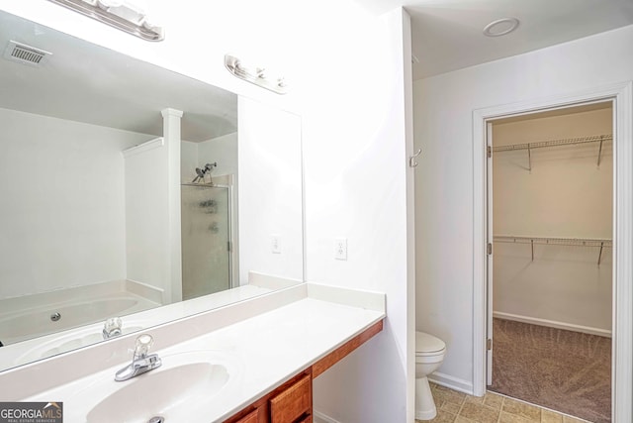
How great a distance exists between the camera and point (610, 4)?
4.95 feet

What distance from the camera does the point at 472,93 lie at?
2.19 metres

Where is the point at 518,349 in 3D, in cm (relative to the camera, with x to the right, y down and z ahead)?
(190, 129, 287)

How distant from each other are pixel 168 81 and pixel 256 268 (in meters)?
1.06

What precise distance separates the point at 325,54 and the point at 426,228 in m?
1.47

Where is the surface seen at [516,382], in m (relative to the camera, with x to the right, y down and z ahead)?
(1.51, 1.29, 2.29)

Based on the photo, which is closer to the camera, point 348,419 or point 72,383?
point 72,383

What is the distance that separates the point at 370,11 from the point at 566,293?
3.52m

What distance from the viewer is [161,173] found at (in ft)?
4.40

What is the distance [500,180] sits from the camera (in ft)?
11.9

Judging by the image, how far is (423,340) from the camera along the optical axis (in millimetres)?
2090

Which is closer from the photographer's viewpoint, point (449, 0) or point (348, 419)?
point (449, 0)

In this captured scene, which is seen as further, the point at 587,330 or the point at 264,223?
the point at 587,330

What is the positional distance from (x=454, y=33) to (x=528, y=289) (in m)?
3.07

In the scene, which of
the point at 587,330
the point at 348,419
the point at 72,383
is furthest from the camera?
the point at 587,330

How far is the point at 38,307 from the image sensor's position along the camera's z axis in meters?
1.02

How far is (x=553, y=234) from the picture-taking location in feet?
11.0

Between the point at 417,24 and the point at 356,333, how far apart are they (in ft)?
5.43

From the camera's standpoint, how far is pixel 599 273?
10.2 feet

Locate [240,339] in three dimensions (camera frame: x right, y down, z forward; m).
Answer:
(-0.33, 0.55, 1.32)

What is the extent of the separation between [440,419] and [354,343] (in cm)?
107

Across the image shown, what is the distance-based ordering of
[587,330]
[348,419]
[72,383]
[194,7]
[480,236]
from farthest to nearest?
[587,330], [480,236], [348,419], [194,7], [72,383]

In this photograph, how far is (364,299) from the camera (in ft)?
5.52
